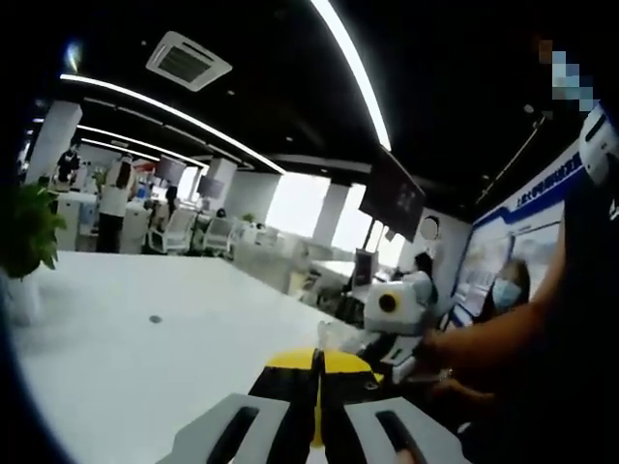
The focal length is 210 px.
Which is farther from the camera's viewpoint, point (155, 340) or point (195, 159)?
point (195, 159)

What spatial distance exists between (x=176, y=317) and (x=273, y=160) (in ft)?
16.525

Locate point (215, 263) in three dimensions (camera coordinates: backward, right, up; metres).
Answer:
(-1.130, -0.636, -0.066)

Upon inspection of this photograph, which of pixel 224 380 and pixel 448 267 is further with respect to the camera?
pixel 448 267

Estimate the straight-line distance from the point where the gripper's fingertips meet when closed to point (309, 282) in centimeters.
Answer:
237.1

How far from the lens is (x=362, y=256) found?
43.07 inches

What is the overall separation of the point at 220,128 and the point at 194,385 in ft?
15.104

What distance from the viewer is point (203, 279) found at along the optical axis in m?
0.835

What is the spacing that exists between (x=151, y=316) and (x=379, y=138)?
2.740m

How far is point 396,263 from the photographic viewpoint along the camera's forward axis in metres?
4.241

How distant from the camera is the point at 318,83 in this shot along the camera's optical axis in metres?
1.818

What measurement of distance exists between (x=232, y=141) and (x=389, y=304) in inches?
182.72

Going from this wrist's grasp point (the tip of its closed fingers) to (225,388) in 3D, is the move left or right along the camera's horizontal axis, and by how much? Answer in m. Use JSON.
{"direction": "left", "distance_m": 0.196}

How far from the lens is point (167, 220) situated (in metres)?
2.132

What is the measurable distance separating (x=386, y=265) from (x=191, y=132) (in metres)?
5.727

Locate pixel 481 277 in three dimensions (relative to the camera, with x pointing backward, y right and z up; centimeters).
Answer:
(-235.0, 240.6, -37.9)

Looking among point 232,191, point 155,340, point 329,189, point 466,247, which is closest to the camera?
point 155,340

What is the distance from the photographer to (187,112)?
8.089 feet

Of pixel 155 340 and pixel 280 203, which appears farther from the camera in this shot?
pixel 280 203

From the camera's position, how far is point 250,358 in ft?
1.533

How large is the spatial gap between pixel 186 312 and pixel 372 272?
3.425 feet

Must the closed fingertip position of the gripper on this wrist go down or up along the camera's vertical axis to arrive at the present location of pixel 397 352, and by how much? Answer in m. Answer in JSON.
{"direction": "down", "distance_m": 0.073}

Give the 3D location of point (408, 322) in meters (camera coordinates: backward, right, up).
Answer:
(-0.211, 0.102, -0.081)

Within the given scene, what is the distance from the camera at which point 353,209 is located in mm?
4865

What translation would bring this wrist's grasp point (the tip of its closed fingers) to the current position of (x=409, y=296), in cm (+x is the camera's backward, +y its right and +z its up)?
(-9.2, 10.5, 0.0)

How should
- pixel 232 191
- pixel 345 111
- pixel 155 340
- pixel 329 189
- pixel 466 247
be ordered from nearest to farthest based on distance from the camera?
pixel 155 340 < pixel 345 111 < pixel 466 247 < pixel 329 189 < pixel 232 191

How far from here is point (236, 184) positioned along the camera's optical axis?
5.883 m
